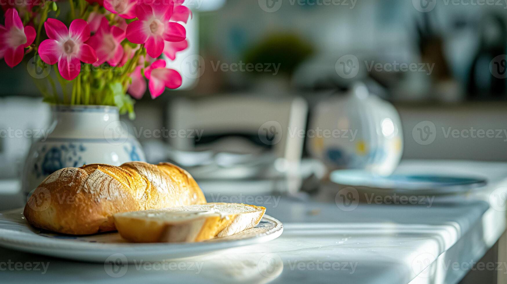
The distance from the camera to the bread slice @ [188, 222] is 64.8 cm.
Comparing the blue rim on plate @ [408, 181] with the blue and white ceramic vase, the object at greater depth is the blue rim on plate.
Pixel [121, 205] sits 70.8 cm from the camera.
